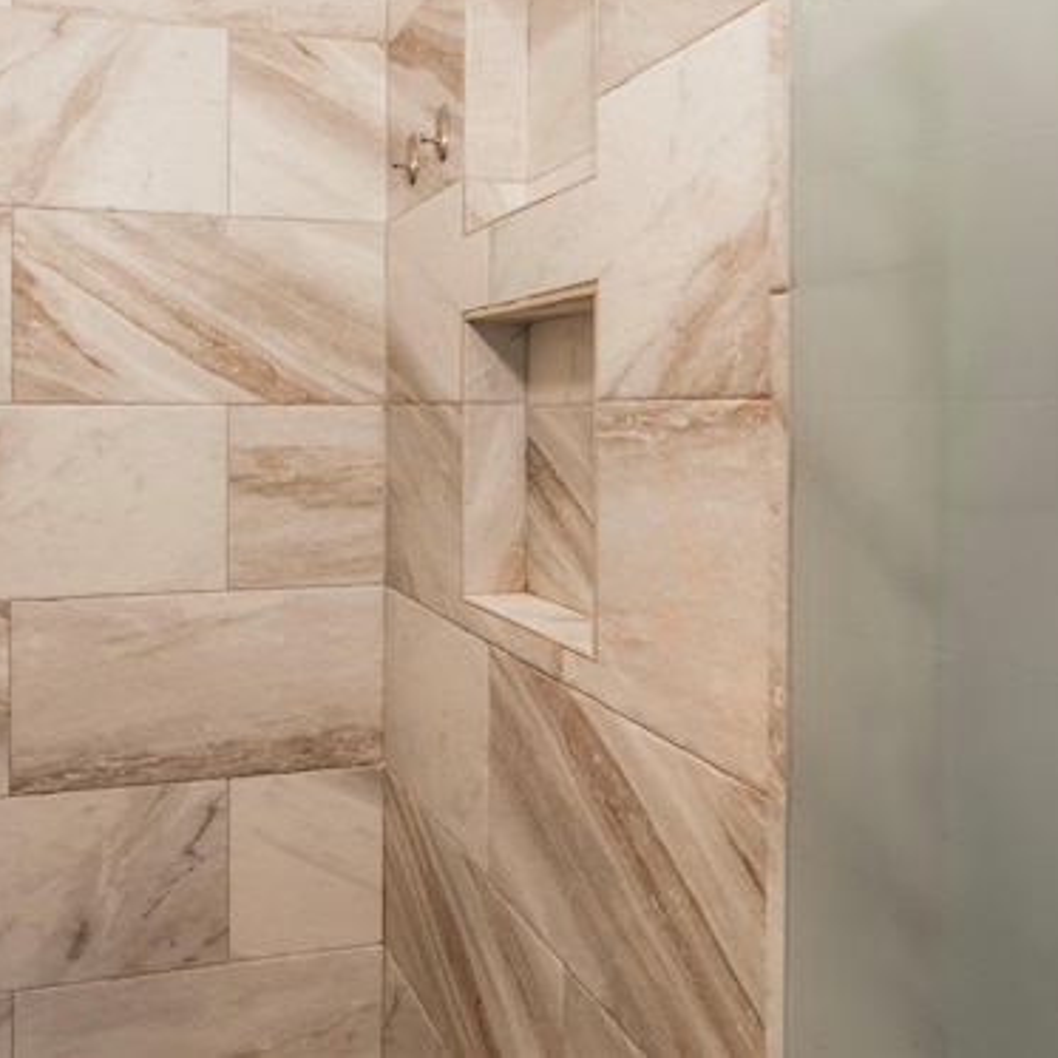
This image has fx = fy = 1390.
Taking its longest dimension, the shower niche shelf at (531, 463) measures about 0.4 metres.
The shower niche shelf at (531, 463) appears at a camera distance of 1.7 metres.
